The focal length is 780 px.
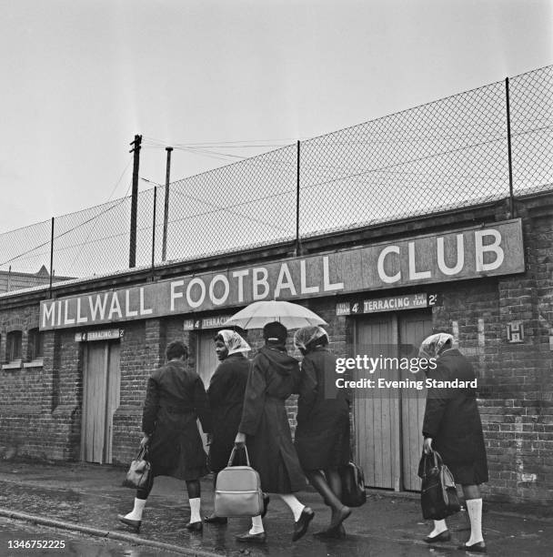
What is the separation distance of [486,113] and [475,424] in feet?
15.8

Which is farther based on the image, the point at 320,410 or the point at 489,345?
the point at 489,345

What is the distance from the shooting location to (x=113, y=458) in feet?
47.1

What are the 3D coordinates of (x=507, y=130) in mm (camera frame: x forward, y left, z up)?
(9898, -2936, 1882)

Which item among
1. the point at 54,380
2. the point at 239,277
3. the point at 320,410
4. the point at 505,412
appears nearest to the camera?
the point at 320,410

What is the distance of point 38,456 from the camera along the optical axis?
16109 millimetres

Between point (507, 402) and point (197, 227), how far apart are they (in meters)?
6.72

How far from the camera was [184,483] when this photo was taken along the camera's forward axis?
1213 cm

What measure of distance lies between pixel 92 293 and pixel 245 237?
13.6 feet

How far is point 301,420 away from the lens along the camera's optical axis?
7.52m

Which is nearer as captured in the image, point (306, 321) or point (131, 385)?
point (306, 321)

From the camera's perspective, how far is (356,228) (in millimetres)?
10992

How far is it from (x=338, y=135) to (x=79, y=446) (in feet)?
27.1

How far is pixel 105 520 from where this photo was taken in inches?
333

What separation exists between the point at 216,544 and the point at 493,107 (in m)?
6.48

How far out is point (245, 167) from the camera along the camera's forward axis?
13.2m

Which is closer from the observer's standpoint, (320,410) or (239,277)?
(320,410)

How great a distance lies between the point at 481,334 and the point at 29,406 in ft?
35.4

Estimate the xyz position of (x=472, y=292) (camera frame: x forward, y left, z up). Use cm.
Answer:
(960, -242, -17)

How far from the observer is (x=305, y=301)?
452 inches

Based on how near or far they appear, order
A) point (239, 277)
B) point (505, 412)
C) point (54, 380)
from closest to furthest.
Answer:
point (505, 412) → point (239, 277) → point (54, 380)

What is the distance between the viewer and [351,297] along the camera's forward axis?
35.8 ft

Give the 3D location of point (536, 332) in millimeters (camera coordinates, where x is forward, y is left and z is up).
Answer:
(8914, -2978, -621)
